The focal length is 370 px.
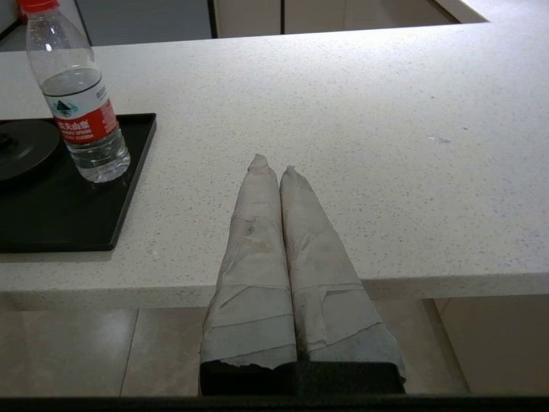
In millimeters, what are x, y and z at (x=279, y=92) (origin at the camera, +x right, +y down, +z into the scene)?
(7, -180, 585)

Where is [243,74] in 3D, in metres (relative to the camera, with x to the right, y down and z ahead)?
(-0.054, -0.226, 0.630)

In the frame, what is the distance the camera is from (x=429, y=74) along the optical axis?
0.614m

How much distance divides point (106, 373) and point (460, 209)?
1.087 m

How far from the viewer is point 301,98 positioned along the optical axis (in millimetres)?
569

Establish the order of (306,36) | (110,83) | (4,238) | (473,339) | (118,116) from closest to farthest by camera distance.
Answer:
(4,238), (118,116), (110,83), (306,36), (473,339)

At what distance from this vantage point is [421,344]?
1131mm

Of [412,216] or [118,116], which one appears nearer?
[412,216]

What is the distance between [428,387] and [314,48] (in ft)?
3.111

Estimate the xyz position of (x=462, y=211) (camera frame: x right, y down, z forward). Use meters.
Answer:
(0.197, 0.006, 0.400)

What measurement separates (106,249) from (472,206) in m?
0.386

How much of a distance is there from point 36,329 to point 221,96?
107.9 cm

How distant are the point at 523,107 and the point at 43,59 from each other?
0.608 m

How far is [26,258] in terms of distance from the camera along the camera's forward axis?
1.168 ft

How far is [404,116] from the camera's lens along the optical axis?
0.526 metres

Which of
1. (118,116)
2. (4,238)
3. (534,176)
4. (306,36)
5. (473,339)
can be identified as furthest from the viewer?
(473,339)

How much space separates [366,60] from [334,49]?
72 millimetres

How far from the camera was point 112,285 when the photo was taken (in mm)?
335

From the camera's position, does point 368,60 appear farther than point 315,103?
Yes

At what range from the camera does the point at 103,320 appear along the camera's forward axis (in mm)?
1176

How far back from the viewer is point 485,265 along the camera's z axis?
352 millimetres

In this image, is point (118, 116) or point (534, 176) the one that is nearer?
point (534, 176)

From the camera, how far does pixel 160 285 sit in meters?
0.336
